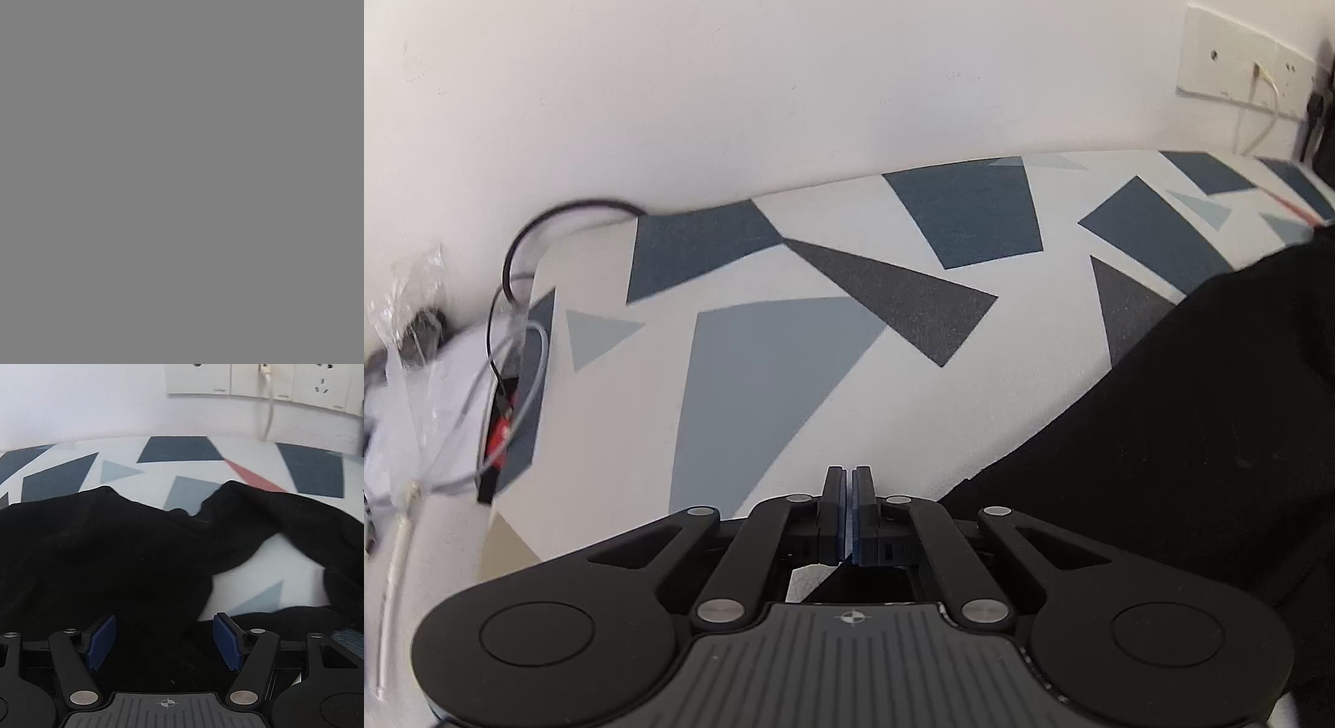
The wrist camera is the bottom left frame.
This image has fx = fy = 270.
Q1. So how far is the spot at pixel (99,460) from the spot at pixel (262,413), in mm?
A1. 236mm.

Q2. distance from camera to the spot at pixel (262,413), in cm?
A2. 34.2cm.

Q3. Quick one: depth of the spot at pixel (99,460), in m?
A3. 0.338m.

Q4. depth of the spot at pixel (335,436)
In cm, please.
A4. 34.6cm.

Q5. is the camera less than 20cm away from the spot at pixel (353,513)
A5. No.

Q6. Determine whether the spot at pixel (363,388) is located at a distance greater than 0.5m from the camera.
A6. No.

